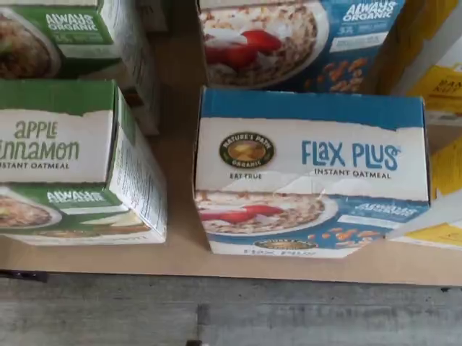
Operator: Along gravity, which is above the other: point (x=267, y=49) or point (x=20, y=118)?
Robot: point (x=20, y=118)
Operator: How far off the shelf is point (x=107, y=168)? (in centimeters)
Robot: about 20.3 centimetres
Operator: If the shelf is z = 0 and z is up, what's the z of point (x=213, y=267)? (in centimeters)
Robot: about 0.0 centimetres
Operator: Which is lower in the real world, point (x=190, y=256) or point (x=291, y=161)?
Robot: point (x=190, y=256)
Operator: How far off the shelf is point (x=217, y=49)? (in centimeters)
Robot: about 16.4 centimetres
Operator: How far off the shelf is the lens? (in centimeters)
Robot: about 42.5 centimetres
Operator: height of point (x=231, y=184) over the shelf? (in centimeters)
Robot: about 20.6 centimetres
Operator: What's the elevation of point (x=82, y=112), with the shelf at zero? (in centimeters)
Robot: about 20.2 centimetres
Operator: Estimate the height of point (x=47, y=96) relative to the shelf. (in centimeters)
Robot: about 20.1 centimetres
